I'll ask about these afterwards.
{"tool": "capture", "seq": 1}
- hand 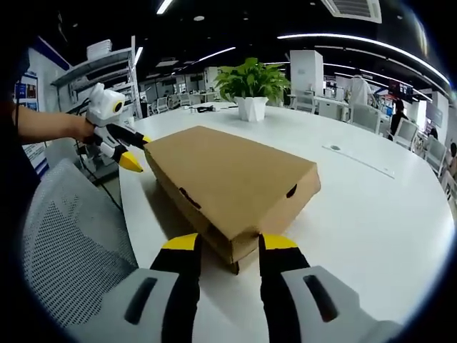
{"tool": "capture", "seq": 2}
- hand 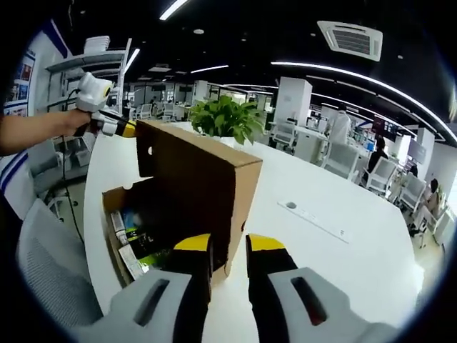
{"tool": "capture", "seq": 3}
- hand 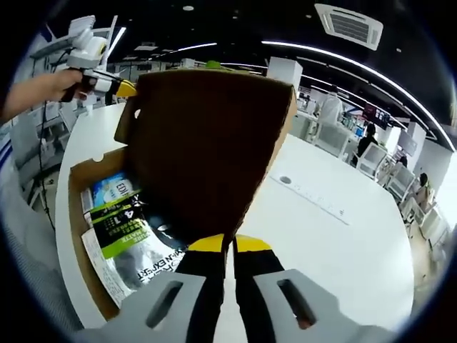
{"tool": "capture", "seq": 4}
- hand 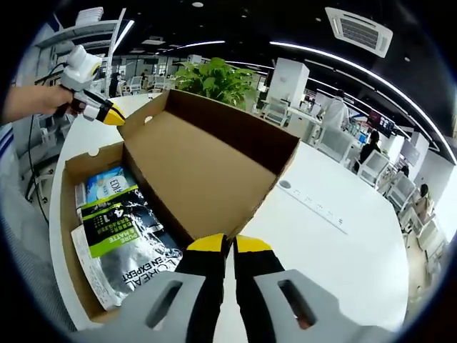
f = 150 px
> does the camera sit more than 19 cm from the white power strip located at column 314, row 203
yep
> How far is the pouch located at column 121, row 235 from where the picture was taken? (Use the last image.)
approximately 13.8 cm
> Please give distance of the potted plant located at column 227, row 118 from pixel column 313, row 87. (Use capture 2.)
approximately 649.2 cm
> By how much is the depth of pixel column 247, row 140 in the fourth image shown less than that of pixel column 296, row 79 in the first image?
431.6 cm
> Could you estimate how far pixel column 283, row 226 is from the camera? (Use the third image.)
approximately 29.1 cm
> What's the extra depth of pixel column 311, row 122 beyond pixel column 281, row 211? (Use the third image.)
approximately 261.5 cm
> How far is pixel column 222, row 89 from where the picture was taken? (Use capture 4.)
approximately 56.1 cm
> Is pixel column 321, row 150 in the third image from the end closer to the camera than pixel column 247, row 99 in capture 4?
nope
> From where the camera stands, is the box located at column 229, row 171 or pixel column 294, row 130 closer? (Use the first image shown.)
the box located at column 229, row 171
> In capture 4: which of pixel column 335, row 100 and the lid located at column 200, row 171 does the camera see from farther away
pixel column 335, row 100
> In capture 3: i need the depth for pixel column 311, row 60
approximately 350.5 cm
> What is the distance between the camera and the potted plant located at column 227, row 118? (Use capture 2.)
approximately 67.5 cm
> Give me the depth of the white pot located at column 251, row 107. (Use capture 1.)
approximately 69.6 cm
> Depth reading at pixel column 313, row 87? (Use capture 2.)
approximately 499.2 cm
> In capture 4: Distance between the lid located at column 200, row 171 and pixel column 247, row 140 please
approximately 8.2 cm
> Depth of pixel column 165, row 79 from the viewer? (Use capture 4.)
approximately 476.1 cm
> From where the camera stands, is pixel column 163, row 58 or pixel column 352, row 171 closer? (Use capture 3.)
pixel column 352, row 171
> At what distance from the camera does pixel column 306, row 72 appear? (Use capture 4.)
approximately 432.8 cm
